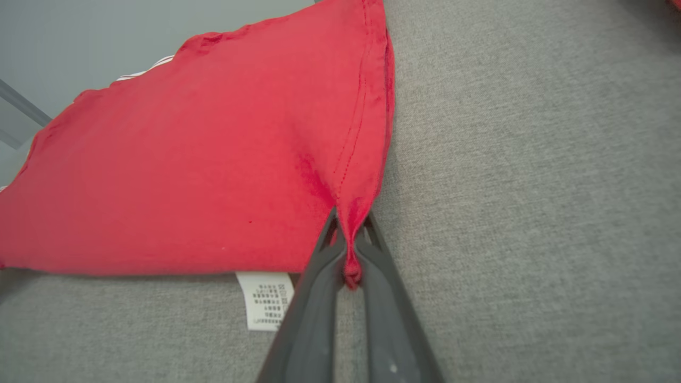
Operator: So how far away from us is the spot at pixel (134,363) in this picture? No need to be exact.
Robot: Around 12 cm.
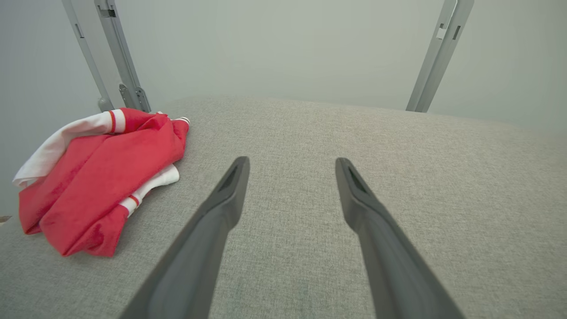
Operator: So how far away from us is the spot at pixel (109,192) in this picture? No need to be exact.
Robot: Around 18 cm.
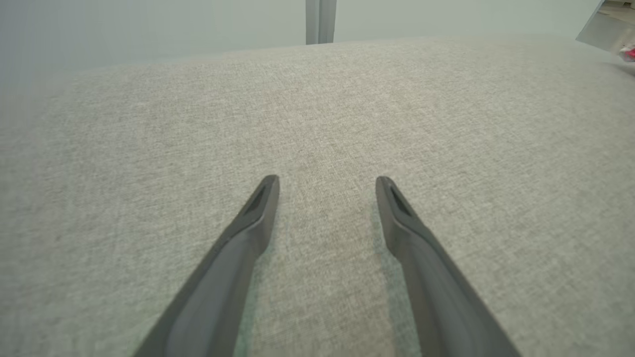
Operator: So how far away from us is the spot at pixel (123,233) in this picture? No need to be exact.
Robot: Around 9 cm.
